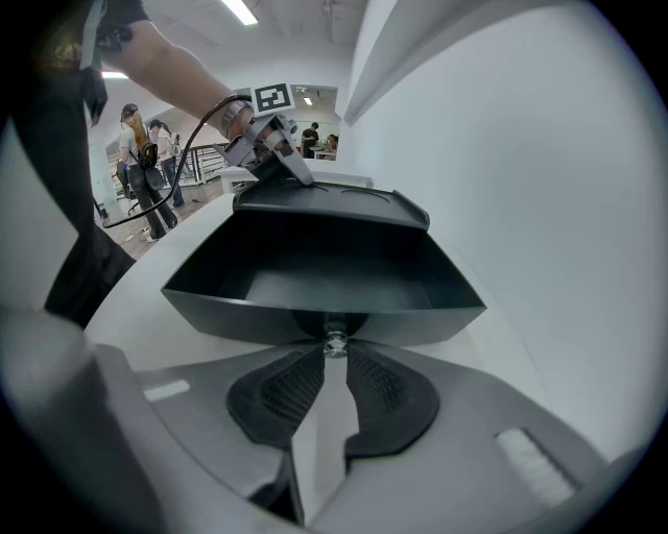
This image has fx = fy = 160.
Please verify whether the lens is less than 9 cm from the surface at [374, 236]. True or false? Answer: False.
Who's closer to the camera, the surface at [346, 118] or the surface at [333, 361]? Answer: surface at [333, 361]
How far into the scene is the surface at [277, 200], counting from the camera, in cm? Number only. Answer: 16.9
